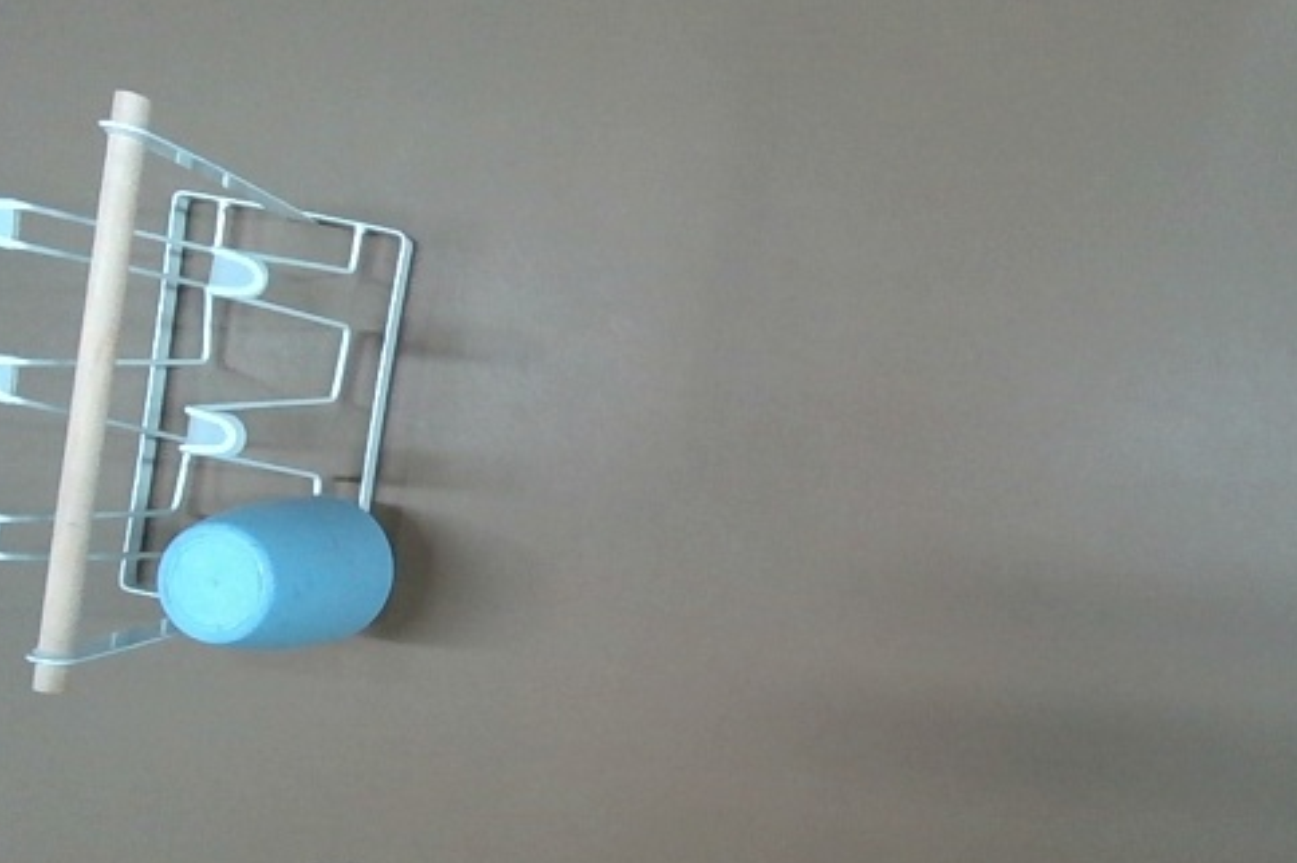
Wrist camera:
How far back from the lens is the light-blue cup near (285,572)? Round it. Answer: 45 centimeters
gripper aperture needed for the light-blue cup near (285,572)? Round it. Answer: 7 centimeters
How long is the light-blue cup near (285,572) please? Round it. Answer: 11 centimeters
